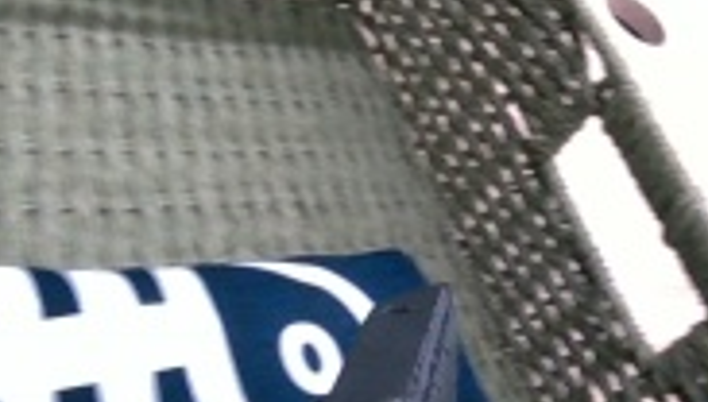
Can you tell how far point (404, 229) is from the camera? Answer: 34.8 cm or so.
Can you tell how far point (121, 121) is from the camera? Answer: 33.0 cm or so.
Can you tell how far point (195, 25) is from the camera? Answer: 37.6 cm or so.
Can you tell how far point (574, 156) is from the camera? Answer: 43.5 cm or so.
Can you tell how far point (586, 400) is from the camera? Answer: 28.4 cm or so.
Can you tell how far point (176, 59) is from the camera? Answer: 36.0 cm or so.
